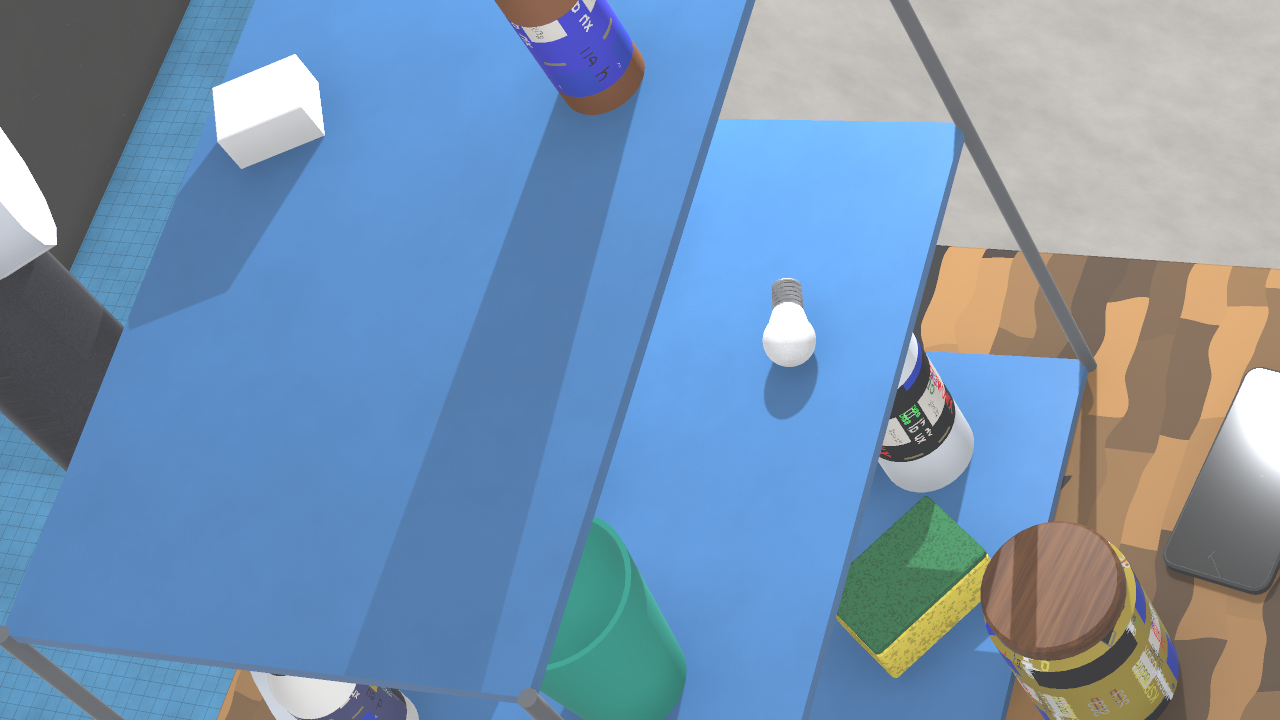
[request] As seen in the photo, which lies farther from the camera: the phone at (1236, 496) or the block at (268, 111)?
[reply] The phone sits farther back.
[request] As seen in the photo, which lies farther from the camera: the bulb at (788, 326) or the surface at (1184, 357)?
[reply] The surface at (1184, 357) sits farther back.
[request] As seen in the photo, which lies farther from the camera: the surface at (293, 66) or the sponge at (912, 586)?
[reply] The sponge at (912, 586) sits farther back.
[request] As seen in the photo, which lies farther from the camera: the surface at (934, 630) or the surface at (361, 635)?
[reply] The surface at (934, 630) sits farther back.
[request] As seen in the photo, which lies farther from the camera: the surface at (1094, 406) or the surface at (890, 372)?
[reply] The surface at (1094, 406) sits farther back.
